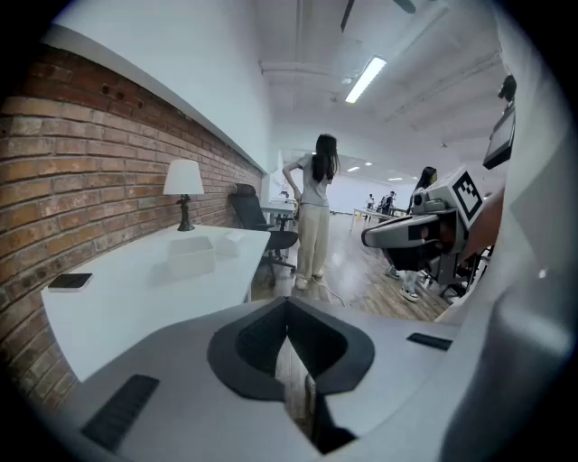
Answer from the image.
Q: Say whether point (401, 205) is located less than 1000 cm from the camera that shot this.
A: Yep
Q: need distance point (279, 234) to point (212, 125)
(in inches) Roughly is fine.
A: 50 in
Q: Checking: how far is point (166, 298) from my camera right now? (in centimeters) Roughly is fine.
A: 22 cm
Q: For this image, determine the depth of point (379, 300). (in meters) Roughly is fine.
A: 1.26 m
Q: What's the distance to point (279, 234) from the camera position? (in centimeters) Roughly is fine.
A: 165 cm
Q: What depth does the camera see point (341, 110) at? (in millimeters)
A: 2702 mm
